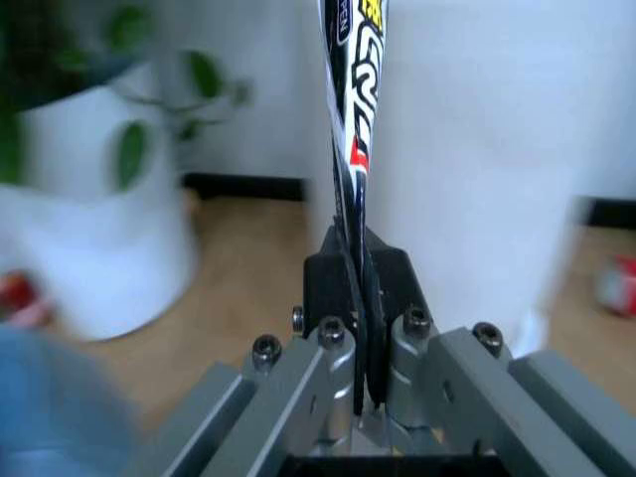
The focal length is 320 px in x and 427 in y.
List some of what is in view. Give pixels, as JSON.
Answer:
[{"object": "thin flat wrapper", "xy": [350, 110]}]

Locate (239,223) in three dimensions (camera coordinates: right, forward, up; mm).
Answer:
(-246, 1031, 43)

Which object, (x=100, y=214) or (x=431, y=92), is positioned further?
(x=100, y=214)

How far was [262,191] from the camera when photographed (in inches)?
43.49

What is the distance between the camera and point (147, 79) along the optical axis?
594 mm

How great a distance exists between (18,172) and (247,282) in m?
0.489

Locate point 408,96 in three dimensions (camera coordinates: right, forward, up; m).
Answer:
(0.089, 0.304, 0.103)

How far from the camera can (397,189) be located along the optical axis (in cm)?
35.3

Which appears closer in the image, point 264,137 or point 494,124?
point 494,124

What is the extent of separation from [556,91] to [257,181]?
3.027 ft

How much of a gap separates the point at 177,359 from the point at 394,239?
56.4 centimetres

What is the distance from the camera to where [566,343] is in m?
0.632

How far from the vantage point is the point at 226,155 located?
1.086 m

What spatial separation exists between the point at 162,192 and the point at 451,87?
62.8cm

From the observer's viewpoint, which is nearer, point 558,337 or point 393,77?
point 393,77

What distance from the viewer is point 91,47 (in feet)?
1.670

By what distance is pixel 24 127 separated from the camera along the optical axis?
462 mm

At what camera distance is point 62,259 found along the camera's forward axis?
67.1 cm
